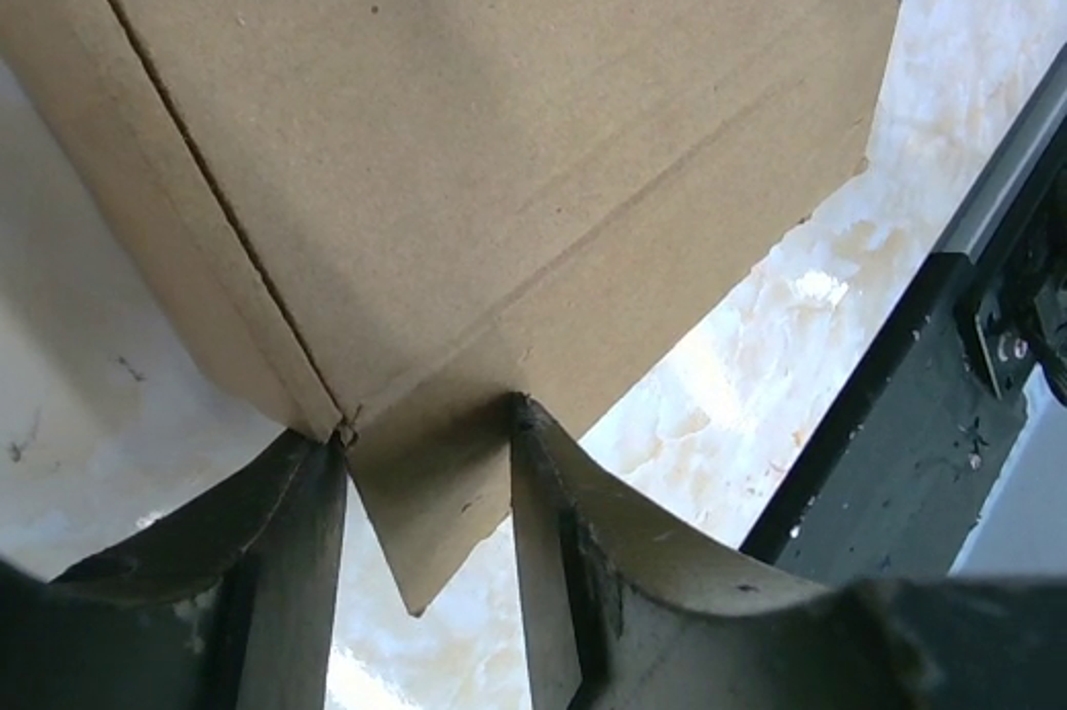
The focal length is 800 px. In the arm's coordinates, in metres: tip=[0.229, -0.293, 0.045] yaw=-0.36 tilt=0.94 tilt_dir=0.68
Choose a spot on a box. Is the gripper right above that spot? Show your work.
Box: pixel (436, 111)
Going straight down, the gripper lands at: (426, 420)
Error right in the picture ~ -0.012 m
Error up in the picture ~ 0.053 m
Picture right, in the arm's axes = (cos(yaw), sin(yaw)) = (cos(-0.36), sin(-0.36)) = (0.936, -0.352)
Picture up, in the arm's axes = (-sin(yaw), cos(yaw)) = (0.352, 0.936)
Move = error right * picture right + error up * picture up = -0.012 * (0.936, -0.352) + 0.053 * (0.352, 0.936) = (0.007, 0.054) m
Target = tip + move = (0.229, -0.293) + (0.007, 0.054) = (0.236, -0.239) m
Length of the move = sqrt(0.007**2 + 0.054**2) = 0.054 m
Lined up (within 0.02 m)? 0.054 >= 0.02, so no
